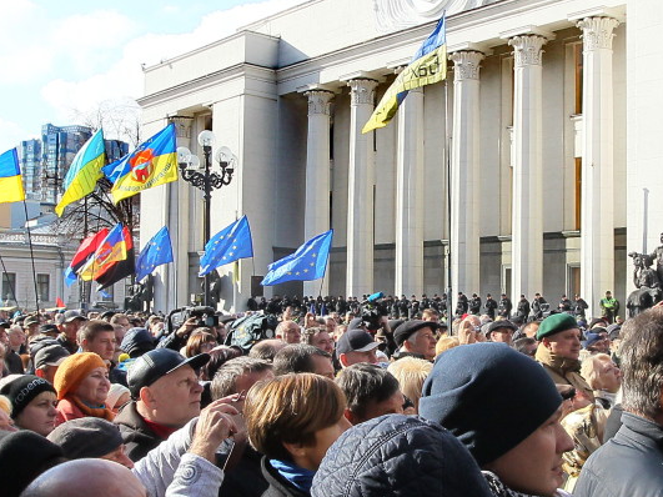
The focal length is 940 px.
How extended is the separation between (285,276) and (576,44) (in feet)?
58.2

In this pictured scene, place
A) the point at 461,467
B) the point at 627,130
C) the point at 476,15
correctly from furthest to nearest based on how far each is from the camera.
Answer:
1. the point at 476,15
2. the point at 627,130
3. the point at 461,467

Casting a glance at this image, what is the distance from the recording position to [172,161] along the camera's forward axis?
20.2 m

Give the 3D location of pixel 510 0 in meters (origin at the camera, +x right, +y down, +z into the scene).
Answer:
(5.66, -7.82, 29.61)

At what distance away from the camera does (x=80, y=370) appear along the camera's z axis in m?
5.34

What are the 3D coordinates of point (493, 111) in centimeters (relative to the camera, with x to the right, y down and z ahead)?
(564, -473, 3242)

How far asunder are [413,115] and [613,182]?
8.22 meters

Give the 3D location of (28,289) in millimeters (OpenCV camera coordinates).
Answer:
(-18104, 2479, 58602)

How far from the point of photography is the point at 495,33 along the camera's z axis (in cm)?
3008

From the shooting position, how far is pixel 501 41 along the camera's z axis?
99.8ft

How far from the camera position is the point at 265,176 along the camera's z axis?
38.5 meters

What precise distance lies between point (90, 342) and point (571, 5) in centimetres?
2330

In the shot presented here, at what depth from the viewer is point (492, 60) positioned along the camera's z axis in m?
32.4

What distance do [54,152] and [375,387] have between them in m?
72.2

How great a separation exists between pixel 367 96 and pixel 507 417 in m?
33.0

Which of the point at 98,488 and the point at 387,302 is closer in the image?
the point at 98,488

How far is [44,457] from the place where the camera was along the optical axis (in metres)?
2.65

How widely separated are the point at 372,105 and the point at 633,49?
479 inches

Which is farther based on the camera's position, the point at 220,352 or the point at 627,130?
the point at 627,130

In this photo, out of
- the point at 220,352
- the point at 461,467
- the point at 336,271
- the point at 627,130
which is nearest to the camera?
the point at 461,467

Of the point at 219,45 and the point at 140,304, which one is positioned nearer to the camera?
the point at 140,304

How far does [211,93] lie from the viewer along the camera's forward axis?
40739 millimetres

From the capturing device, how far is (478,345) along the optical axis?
8.96 ft
